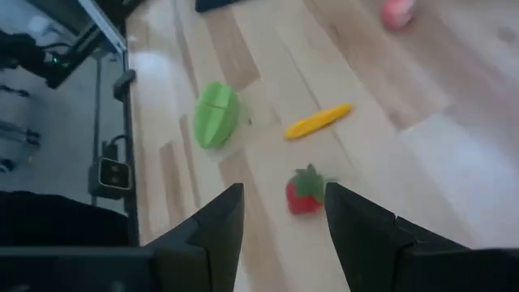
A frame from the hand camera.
What tool-frame translation puts the tip on the red strawberry (inches)? Use signs: + is right and down and forward. -> 1.0, 2.1, 3.5
Relative to my gripper, is the green ridged fruit on the left or the right? -> left
depth from camera for the green ridged fruit
[inches] -> 11.5
